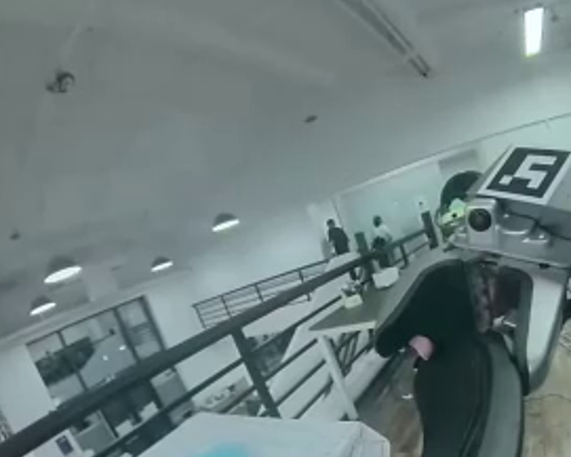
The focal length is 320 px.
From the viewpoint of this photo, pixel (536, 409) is 1.16 m away.
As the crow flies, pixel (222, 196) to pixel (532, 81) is 5.24 m.
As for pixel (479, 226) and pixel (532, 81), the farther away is pixel (532, 81).
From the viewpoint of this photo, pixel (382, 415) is 1.77 m away.
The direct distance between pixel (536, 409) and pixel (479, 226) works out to 1.75 m.
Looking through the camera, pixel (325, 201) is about 5.82 m away.
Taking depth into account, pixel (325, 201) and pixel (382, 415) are 4.40 m apart.
